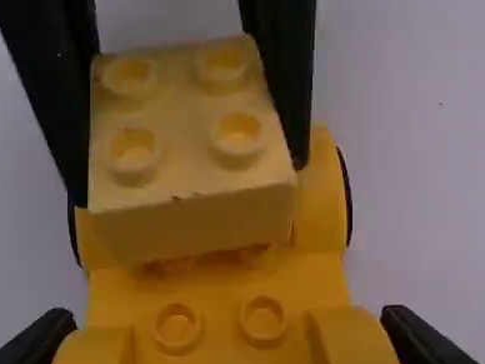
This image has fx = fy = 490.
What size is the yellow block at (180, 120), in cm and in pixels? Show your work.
Real span ≈ 3.9 cm
Edge pixels: (170, 46), (200, 253)
Apparent span = √((200 - 170)² + (253 - 46)²) = 209 px
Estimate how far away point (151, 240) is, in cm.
8.3
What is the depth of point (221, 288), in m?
0.096
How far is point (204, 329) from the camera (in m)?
0.091
